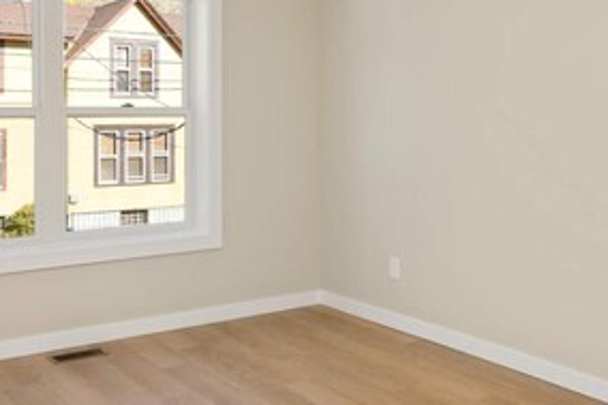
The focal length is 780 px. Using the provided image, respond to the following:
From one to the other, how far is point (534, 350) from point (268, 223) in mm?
1778

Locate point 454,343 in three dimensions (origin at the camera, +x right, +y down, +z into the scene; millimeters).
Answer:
(785, 725, 4227)

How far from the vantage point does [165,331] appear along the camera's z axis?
4.50 meters

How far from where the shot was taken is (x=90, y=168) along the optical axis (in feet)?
14.3

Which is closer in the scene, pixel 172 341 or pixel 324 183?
pixel 172 341

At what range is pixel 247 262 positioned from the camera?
15.9 ft

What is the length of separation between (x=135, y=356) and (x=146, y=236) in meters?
0.76

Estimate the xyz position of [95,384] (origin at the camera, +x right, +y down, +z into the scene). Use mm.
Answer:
(-964, 826, 3663)

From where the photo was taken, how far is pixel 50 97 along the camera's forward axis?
161 inches

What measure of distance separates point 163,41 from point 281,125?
0.91 metres

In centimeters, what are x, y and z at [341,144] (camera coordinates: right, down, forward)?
(23, -37, 491)

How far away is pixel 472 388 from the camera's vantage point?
3.67 meters

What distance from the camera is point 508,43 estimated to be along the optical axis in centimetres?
379

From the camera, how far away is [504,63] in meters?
3.82

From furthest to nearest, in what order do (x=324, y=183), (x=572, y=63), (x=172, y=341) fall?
(x=324, y=183)
(x=172, y=341)
(x=572, y=63)

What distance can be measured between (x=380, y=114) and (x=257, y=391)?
5.90 feet

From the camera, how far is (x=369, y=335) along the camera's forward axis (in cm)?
447

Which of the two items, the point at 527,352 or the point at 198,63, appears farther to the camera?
the point at 198,63

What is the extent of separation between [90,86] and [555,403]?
9.32 ft

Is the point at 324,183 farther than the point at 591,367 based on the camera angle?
Yes

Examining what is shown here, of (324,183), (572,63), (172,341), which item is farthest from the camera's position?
(324,183)

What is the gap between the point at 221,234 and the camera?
15.4 ft

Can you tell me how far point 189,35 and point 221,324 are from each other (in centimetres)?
173
